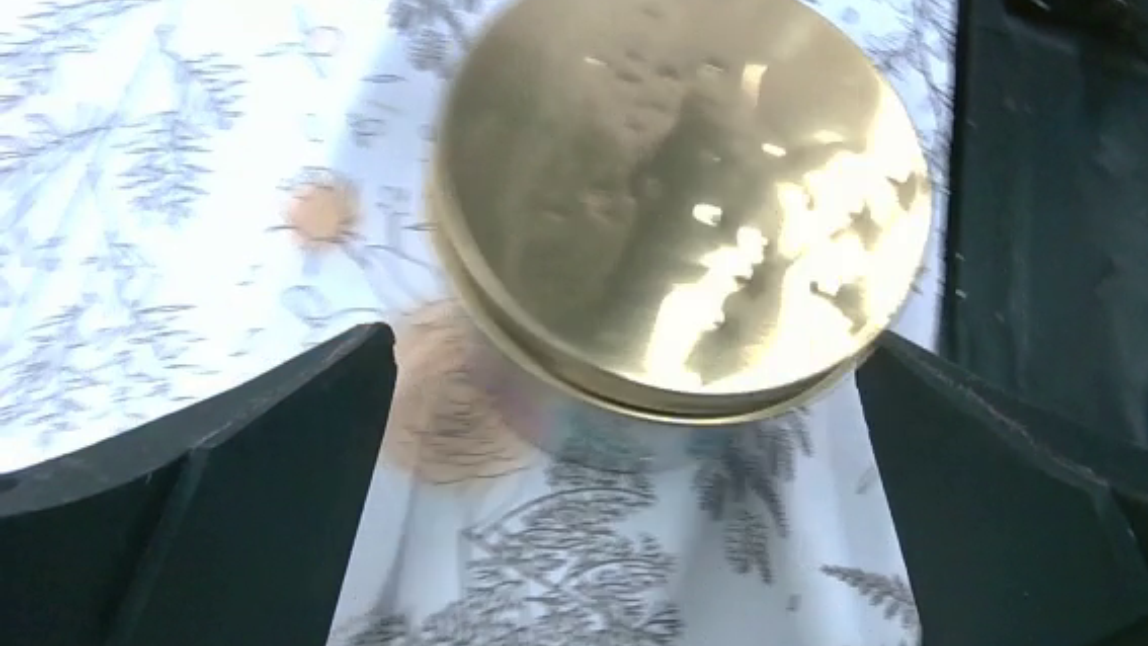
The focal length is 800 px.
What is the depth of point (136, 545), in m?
0.073
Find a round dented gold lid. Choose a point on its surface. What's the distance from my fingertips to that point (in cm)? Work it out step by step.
Where the fingertips would meet: at (624, 346), depth ≈ 14.9 cm
Round dented gold lid: at (681, 191), depth ≈ 12.6 cm
Forward = object depth − fingertip depth = 12.6 − 14.9 = -2.3 cm
Right of the fingertips ≈ 0.9 cm
Down from the fingertips ≈ -2.7 cm
Distance = √(forward² + right² + down²) = √((-2.3)² + 0.9² + (-2.7)²) = 3.7 cm
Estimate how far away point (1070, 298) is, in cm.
21.0
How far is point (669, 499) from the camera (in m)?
0.171
